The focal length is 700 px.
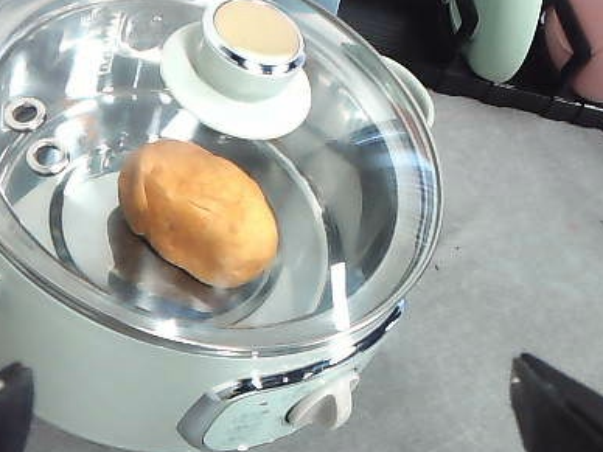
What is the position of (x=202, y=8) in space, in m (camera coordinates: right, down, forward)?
(-0.057, -0.126, 0.403)

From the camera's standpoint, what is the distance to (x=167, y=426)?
0.318m

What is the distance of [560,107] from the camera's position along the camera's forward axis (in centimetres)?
69.2

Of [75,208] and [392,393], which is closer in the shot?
[75,208]

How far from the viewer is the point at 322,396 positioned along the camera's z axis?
0.320 metres

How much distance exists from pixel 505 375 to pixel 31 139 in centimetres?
34.6

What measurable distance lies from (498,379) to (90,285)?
1.050ft

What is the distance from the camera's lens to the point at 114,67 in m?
0.403

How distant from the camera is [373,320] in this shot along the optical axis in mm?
317

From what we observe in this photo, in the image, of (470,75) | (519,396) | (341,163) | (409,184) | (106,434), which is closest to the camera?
(519,396)

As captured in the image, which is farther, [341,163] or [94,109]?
[341,163]

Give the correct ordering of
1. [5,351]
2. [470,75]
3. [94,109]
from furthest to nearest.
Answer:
1. [470,75]
2. [94,109]
3. [5,351]

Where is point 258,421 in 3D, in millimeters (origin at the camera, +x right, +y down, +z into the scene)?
(-19, 88, 321)

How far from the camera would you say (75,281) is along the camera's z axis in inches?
10.72

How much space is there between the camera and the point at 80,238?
1.271 ft

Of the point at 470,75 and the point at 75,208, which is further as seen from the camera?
the point at 470,75

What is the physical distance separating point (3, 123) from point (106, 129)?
9.0 centimetres

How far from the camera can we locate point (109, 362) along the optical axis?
0.918 feet

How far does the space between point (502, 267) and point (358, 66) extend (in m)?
0.228

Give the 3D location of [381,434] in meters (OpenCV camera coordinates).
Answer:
(0.049, 0.127, 0.437)

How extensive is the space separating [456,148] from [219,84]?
1.206 ft

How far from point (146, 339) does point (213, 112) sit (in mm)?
99

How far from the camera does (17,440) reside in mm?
116
